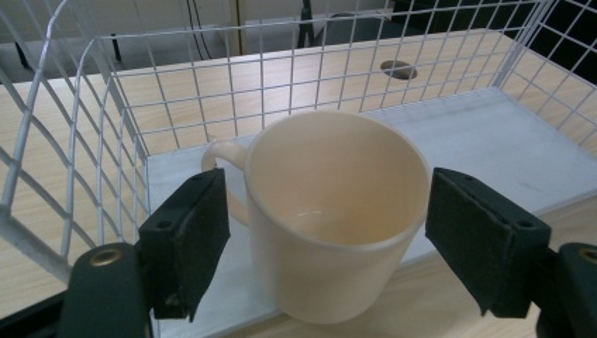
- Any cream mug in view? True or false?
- True.
